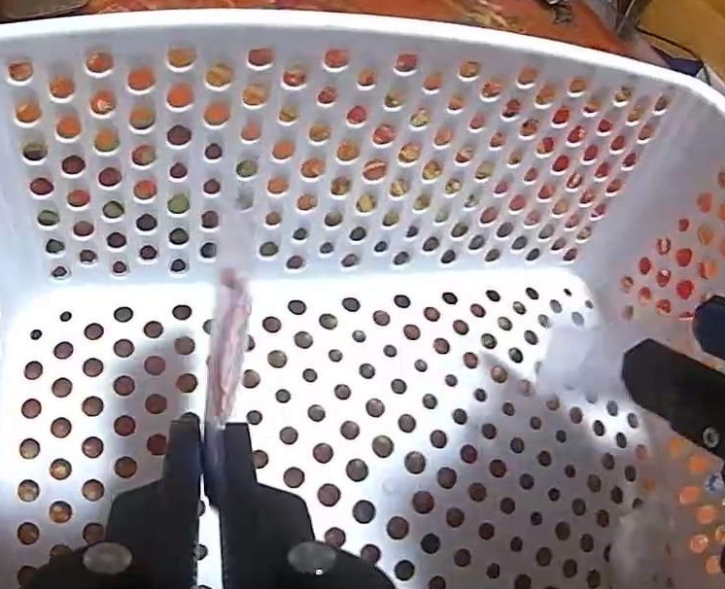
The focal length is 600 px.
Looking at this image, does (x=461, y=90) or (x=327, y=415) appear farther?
(x=327, y=415)

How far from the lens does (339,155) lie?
208 mm

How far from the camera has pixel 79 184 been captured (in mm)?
179

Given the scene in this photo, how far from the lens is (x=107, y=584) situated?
6.9 cm

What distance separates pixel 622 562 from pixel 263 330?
18.3 centimetres

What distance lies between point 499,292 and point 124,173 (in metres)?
0.173

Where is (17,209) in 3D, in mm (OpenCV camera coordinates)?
(-113, -29, 175)

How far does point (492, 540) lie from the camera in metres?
0.210

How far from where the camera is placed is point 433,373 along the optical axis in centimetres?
24.1

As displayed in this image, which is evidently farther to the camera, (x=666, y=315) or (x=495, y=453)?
(x=666, y=315)

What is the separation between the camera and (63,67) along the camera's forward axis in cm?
14.4

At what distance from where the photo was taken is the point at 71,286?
0.214 metres

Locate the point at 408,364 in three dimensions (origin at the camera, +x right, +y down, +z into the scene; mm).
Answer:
(19, 28, 240)

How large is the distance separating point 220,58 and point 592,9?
1.707 ft

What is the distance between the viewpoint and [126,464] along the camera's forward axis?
19.0 cm

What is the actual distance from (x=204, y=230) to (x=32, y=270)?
2.66 inches

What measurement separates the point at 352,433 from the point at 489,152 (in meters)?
0.117

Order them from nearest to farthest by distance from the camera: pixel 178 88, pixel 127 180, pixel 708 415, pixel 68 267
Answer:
1. pixel 708 415
2. pixel 178 88
3. pixel 127 180
4. pixel 68 267

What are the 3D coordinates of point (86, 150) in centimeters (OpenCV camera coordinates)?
(-8.5, -4.6, 17.0)

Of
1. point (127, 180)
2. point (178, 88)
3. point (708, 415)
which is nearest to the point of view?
point (708, 415)

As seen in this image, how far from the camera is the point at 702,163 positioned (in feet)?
0.740

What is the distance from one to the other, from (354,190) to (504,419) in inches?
4.32

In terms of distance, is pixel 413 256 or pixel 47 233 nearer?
pixel 47 233
